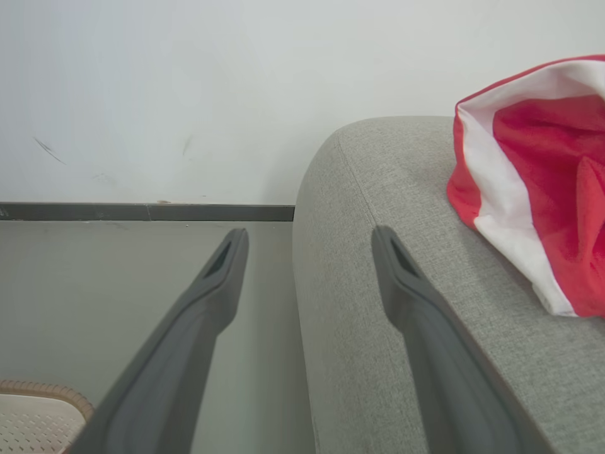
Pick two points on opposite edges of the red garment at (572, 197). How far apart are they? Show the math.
Real size ~ 14.0 cm
Opposite edges: (572, 59), (572, 315)
Size in the image = 315 - 59 = 256 px
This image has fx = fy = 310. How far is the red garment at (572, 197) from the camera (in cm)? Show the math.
Depth = focal length * real size / size in the image = 310 * 14.0 / 256 = 17.0 cm
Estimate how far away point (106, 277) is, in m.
0.625
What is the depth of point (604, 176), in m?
0.170
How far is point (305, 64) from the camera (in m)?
0.543
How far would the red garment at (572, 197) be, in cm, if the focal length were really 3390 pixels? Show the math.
Depth = focal length * real size / size in the image = 3390 * 14.0 / 256 = 185.4 cm
